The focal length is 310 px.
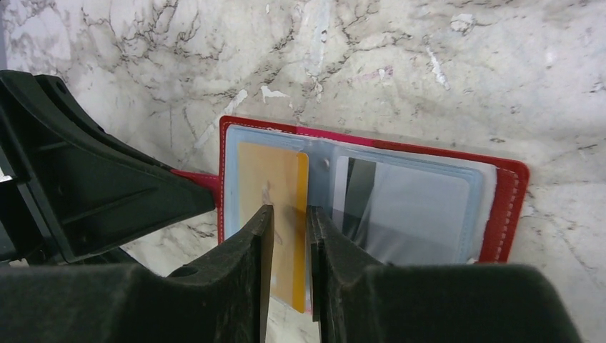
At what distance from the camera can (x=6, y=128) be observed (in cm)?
14.3

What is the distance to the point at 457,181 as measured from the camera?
11.8 cm

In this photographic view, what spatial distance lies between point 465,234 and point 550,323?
0.314 feet

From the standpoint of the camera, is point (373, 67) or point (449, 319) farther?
point (373, 67)

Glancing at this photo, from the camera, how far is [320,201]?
15.5 centimetres

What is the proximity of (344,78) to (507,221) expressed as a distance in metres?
0.090

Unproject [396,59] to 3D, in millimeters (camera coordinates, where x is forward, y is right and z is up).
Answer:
(132, 39, 49)

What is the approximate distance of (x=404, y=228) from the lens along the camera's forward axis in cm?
13.1

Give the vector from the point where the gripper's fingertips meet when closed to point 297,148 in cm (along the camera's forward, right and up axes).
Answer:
(0.7, 0.3, 3.1)

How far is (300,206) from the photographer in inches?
6.20

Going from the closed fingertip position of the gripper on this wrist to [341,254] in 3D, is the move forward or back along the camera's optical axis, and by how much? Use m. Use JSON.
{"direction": "back", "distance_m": 0.063}

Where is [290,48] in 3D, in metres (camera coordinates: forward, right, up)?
(0.161, -0.008, 0.065)

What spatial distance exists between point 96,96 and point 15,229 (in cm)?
18.5

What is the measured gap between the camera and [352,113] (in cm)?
14.7

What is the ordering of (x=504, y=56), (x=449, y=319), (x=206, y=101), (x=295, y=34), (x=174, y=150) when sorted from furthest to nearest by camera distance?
(x=174, y=150) → (x=206, y=101) → (x=295, y=34) → (x=504, y=56) → (x=449, y=319)

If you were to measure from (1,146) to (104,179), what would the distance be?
44 mm

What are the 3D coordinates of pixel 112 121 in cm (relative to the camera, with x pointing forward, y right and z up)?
(28.0, -17.6, 4.7)

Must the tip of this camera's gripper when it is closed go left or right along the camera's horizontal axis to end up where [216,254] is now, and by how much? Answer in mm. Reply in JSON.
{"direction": "left", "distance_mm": 18}

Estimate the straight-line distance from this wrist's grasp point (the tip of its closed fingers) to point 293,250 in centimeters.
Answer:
2.7

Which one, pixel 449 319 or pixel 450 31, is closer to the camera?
pixel 449 319

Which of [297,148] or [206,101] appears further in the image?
[206,101]

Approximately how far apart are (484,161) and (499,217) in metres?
0.022

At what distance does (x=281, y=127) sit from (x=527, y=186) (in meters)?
0.114

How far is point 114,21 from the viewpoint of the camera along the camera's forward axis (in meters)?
0.255

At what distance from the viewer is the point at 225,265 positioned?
7.8cm

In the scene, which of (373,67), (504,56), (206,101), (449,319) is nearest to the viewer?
(449,319)

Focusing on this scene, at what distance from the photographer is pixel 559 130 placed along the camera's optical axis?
0.343 feet
